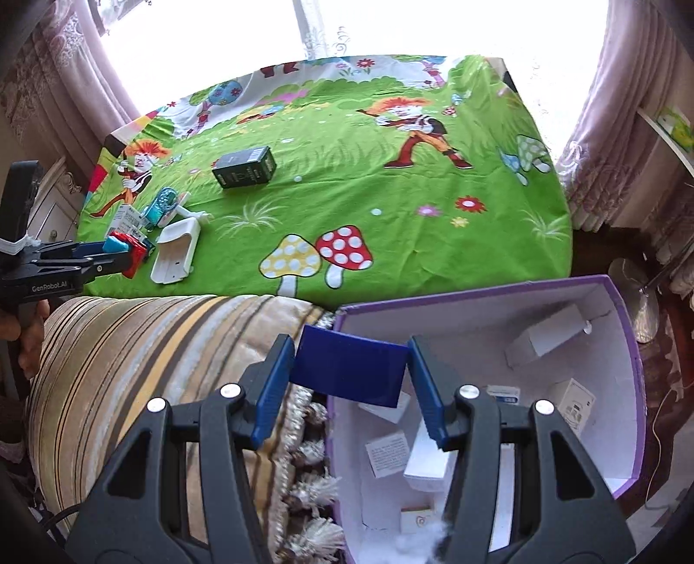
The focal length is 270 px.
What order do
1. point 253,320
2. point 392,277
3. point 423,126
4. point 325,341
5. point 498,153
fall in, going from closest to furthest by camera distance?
point 325,341 < point 253,320 < point 392,277 < point 498,153 < point 423,126

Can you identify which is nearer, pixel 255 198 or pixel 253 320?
pixel 253 320

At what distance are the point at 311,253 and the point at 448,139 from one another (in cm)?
27.2

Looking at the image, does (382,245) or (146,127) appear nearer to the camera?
(382,245)

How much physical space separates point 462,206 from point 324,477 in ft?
0.948

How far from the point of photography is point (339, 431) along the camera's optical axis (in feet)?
0.621

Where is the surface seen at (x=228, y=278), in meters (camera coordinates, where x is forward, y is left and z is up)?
(0.266, 0.132, -0.009)

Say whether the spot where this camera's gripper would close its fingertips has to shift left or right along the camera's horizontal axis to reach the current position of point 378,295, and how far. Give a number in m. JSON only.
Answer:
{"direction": "right", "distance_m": 0.023}

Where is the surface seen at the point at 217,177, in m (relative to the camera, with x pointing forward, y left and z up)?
(0.334, 0.194, 0.133)

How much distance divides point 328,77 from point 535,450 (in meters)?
0.701

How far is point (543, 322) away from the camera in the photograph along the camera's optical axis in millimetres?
229

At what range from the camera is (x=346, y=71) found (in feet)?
1.698

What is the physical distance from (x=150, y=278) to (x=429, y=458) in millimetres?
386

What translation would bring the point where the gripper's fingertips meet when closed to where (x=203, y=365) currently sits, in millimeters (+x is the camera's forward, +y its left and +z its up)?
(15, 96, -25)

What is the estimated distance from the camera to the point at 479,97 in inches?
13.78

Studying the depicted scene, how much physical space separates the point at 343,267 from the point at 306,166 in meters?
0.177

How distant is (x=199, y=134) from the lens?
1.706 ft

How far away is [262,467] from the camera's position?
11.2 centimetres

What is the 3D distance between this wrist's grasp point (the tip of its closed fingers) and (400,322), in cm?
12.9

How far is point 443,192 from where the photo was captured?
0.950 ft

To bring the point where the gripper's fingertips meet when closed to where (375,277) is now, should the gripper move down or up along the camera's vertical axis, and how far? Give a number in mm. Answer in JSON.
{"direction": "up", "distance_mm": 29}

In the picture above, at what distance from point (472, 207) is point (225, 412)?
0.949 ft

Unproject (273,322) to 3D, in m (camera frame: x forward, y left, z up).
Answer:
(0.194, 0.059, -0.040)

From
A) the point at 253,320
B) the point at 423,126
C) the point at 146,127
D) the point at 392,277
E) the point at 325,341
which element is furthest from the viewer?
the point at 146,127

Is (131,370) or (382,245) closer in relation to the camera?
(131,370)

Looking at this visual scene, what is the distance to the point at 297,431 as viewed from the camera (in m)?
0.146

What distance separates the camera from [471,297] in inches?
8.48
